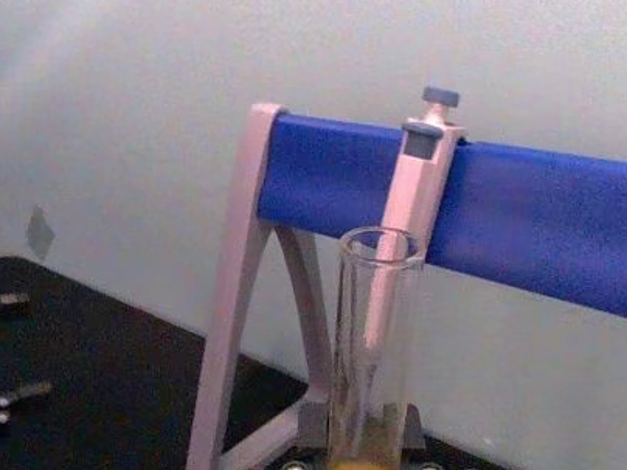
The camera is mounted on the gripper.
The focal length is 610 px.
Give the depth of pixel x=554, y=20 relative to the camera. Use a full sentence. The depth of pixel x=554, y=20 is 37.1 cm.
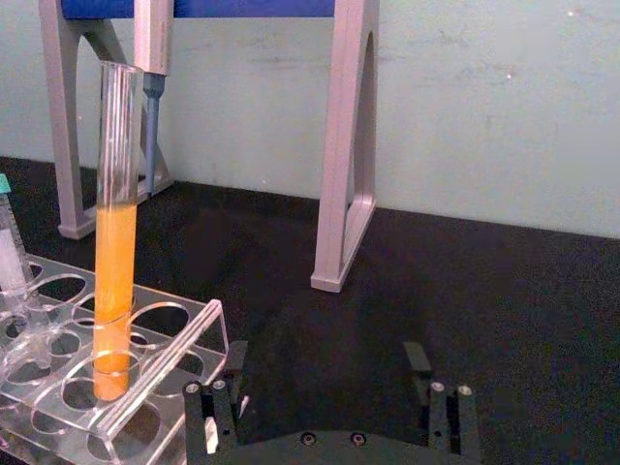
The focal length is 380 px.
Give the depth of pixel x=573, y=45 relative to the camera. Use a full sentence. The depth of pixel x=573, y=45 is 33.5 cm.
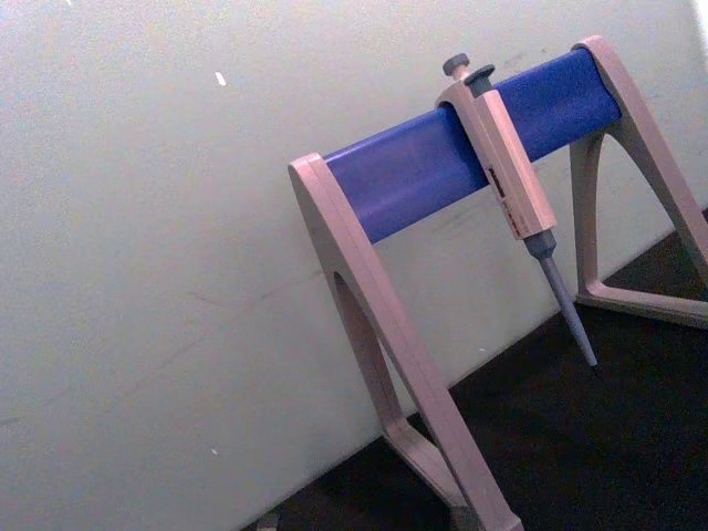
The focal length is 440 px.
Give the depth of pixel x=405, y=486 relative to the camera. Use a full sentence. The depth of pixel x=405, y=486 is 29.9 cm.
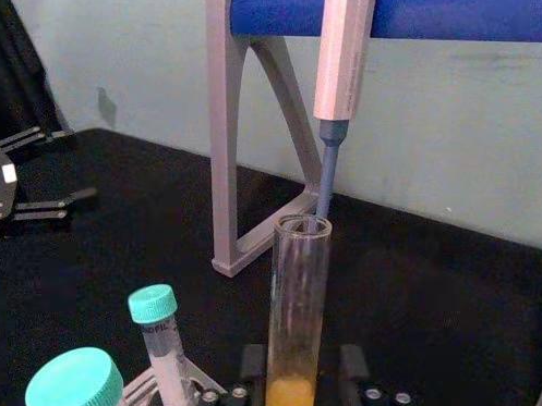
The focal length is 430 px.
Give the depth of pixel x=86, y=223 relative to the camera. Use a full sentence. The depth of pixel x=86, y=223 is 52.2 cm.
